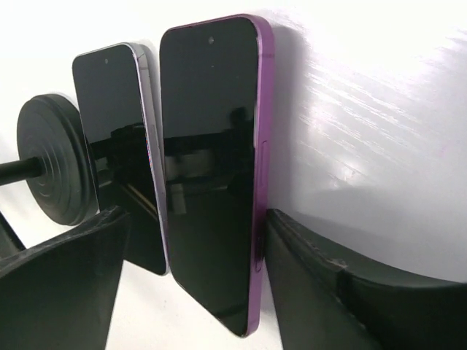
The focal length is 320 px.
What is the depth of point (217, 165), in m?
0.144
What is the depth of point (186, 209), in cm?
16.8
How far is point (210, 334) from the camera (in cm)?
20.5
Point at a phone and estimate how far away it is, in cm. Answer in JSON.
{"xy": [217, 51], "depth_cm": 13.2}
